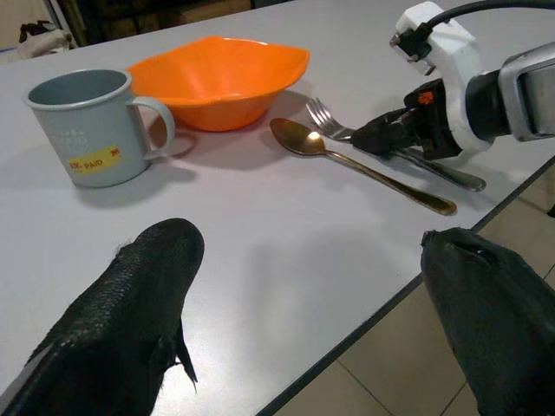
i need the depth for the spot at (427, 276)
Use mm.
It's 98 millimeters away.
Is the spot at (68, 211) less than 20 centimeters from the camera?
no
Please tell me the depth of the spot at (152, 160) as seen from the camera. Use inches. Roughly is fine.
Somewhere near 13 inches.
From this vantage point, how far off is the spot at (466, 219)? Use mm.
Looks like 269 millimeters.
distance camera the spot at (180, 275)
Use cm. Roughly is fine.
Depth: 8 centimeters.
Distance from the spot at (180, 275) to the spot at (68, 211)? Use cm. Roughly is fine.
Roughly 25 centimeters in a straight line.
